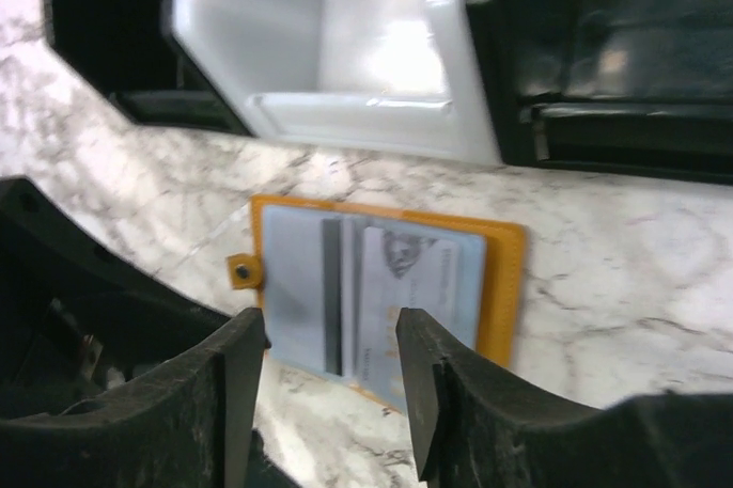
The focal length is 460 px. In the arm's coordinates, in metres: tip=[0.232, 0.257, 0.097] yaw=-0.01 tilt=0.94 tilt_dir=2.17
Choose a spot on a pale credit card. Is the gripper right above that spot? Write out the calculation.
Pale credit card: pixel (408, 269)
Spot straight below the gripper: (439, 279)
Gap right in the image ≈ -0.017 m
Gap up in the image ≈ 0.003 m
Image right, in the arm's axes = (cos(yaw), sin(yaw)) = (cos(-0.01), sin(-0.01)) = (1.000, -0.010)
Image up, in the arm's axes = (-sin(yaw), cos(yaw)) = (0.010, 1.000)
Move = gap right × image right + gap up × image up = -0.017 × (1.000, -0.010) + 0.003 × (0.010, 1.000) = (-0.017, 0.003) m
Goal = tip + move = (0.232, 0.257) + (-0.017, 0.003) = (0.215, 0.260) m
Length of the move = √((-0.017)² + 0.003²) = 0.017 m
Lined up (within 0.02 m)? 0.017 < 0.02, so yes
